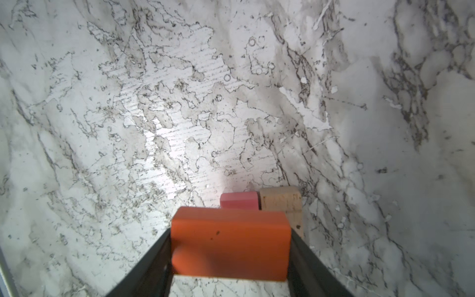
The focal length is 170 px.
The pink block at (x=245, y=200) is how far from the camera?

4.9in

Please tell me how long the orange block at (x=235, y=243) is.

2.3in

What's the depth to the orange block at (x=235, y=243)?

3.3in

